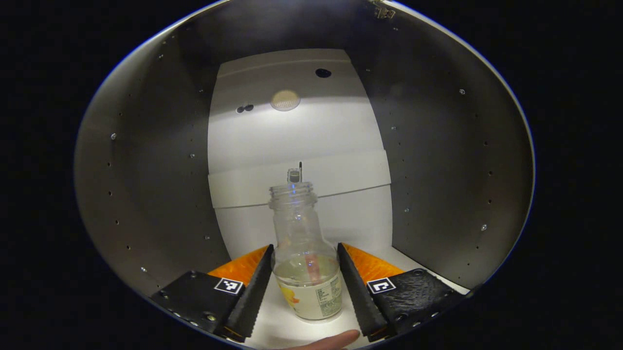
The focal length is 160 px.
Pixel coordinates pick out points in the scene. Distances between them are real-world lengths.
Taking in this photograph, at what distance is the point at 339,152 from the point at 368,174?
69 mm

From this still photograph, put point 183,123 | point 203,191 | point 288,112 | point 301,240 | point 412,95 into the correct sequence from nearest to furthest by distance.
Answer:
point 301,240 < point 412,95 < point 183,123 < point 203,191 < point 288,112

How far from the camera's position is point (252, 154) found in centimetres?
26.2

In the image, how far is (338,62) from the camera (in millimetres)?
287

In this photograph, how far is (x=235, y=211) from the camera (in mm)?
255

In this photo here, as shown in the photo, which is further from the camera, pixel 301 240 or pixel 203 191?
pixel 203 191

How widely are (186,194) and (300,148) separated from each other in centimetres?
21.0

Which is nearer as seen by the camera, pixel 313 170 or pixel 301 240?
pixel 301 240

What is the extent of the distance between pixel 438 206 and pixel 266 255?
0.21m

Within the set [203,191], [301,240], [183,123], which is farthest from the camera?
[203,191]

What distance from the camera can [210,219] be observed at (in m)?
0.23

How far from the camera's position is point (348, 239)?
26.0cm

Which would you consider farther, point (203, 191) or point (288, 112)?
point (288, 112)

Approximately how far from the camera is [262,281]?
0.09m

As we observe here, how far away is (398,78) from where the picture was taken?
16.2cm

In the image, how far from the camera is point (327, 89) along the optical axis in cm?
27.8

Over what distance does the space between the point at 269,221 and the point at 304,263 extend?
163 millimetres

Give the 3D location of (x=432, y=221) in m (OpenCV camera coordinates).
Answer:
(0.163, 0.071, 0.151)

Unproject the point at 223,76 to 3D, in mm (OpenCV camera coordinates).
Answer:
(-218, -282, 269)

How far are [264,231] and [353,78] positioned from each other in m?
0.41

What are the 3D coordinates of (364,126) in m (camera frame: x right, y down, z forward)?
(0.105, -0.107, 0.273)

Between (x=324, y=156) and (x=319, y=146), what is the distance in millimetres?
21

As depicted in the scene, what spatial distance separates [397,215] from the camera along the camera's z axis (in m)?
0.25
